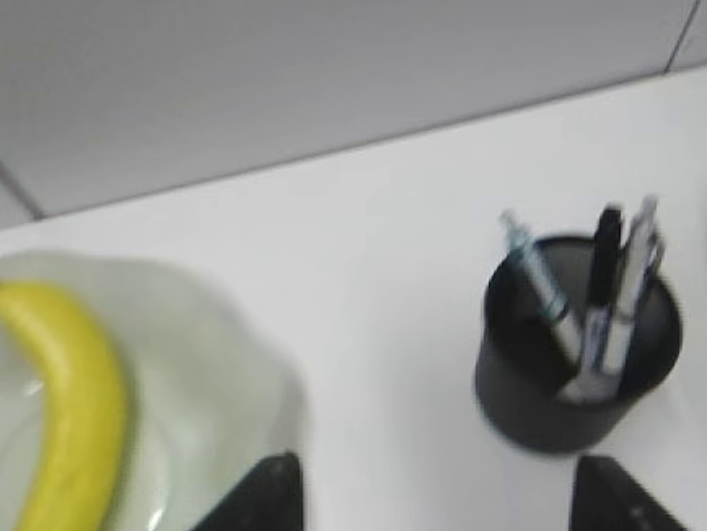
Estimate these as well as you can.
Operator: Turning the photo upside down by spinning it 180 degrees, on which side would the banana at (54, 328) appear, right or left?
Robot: right
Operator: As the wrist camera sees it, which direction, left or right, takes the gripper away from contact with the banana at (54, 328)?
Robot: right
